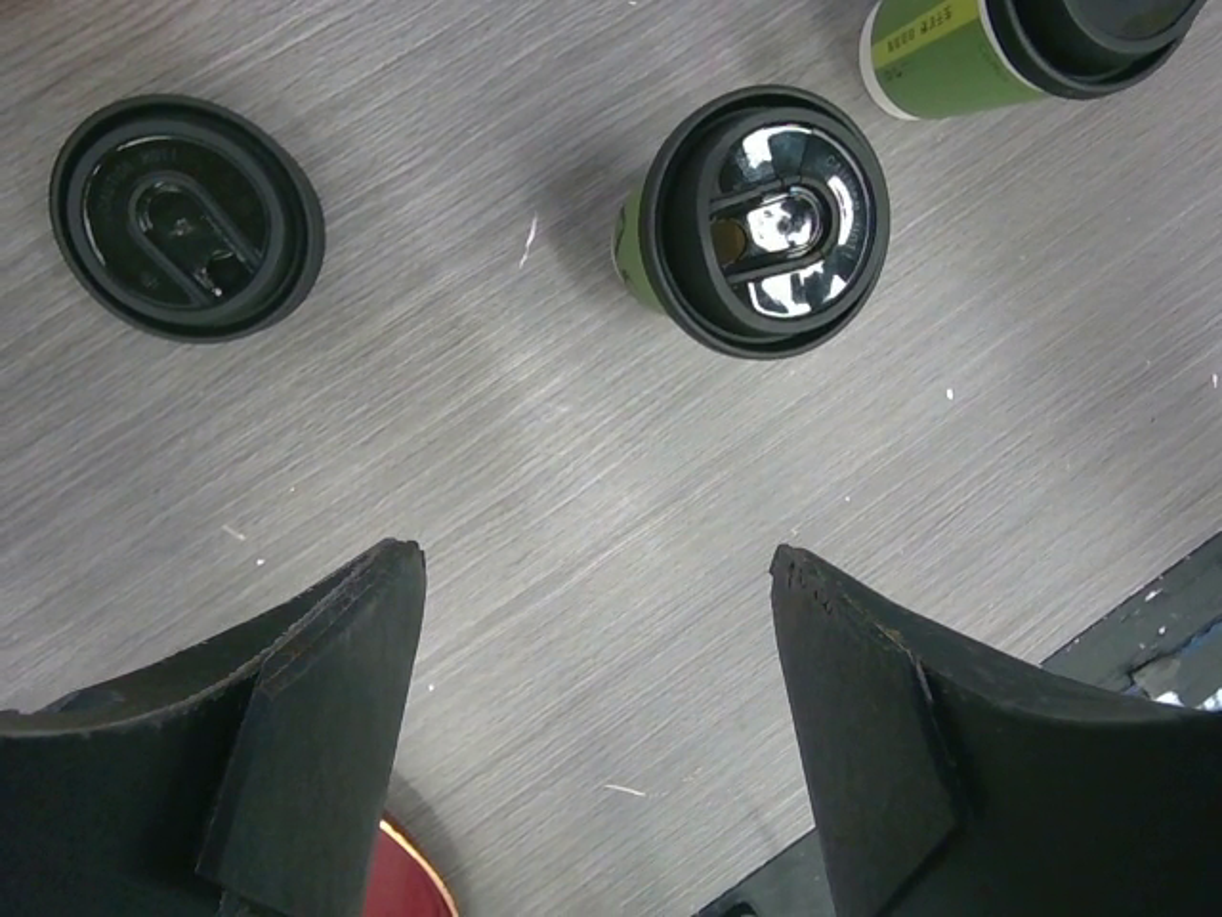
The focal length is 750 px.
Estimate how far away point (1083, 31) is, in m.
0.249
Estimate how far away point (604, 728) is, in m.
0.401
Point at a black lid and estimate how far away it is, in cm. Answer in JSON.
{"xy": [184, 214], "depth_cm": 26.9}
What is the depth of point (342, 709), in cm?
10.4
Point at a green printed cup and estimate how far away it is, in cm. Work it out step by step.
Position in the image: (940, 58)
Opposite edges: (860, 60), (1165, 60)
Size in pixels = 1165 - 860 = 305 px
Actual size ≈ 12.4 cm
Depth = focal length * actual size / size in pixels = 750 * 12.4 / 305 = 30.5 cm
